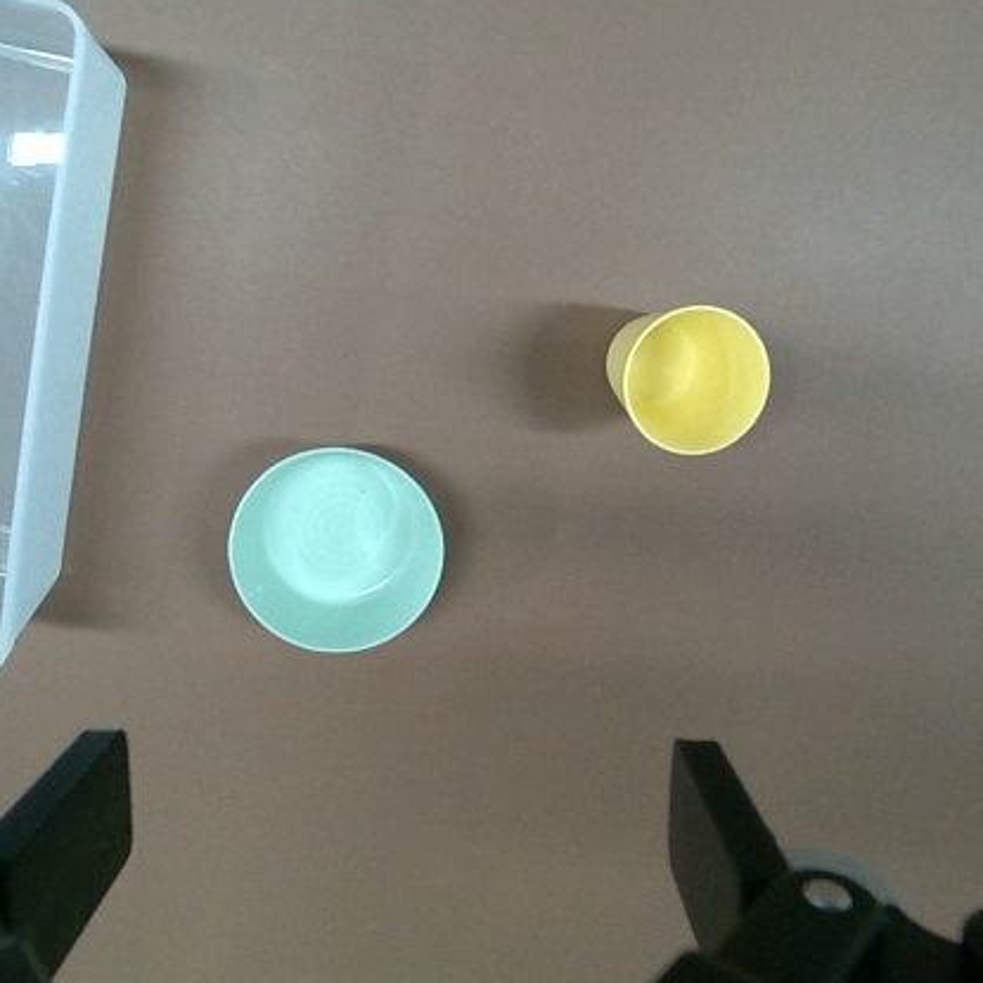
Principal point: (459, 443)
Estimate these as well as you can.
[request] How far is the yellow cup from the fingertips along the camera's axes (x right, y down, z forward)? Express x, y, z in meters as the signed offset from the fingertips to it.
[reply] 0.144, -0.107, 0.381
